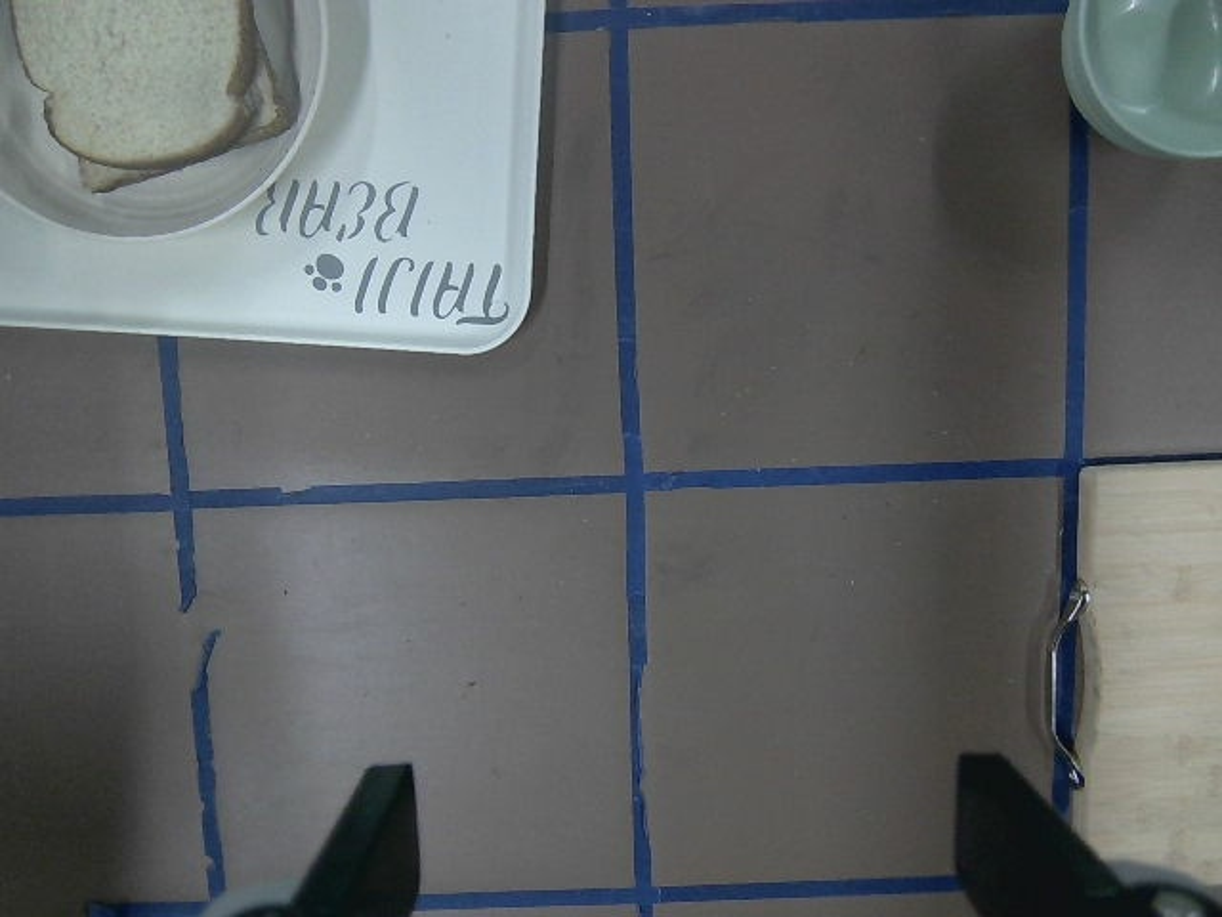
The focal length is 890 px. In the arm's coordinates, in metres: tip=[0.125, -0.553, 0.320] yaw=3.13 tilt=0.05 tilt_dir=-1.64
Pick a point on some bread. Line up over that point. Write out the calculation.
Bread: pixel (146, 81)
Going straight down, the gripper lands at: (637, 530)
Offset right in the picture ≈ -0.228 m
Offset up in the picture ≈ 0.225 m
Picture right, in the arm's axes = (cos(yaw), sin(yaw)) = (cos(3.13), sin(3.13)) = (-1.000, 0.012)
Picture up, in the arm's axes = (-sin(yaw), cos(yaw)) = (-0.012, -1.000)
Move = offset right × picture right + offset up × picture up = -0.228 × (-1.000, 0.012) + 0.225 × (-0.012, -1.000) = (0.225, -0.228) m
Target = tip + move = (0.125, -0.553) + (0.225, -0.228) = (0.350, -0.781) m
Distance to move = √(0.225² + (-0.228)²) = 0.320 m
Lined up to begin with (within 0.02 m)? 0.320 ≥ 0.02, so no
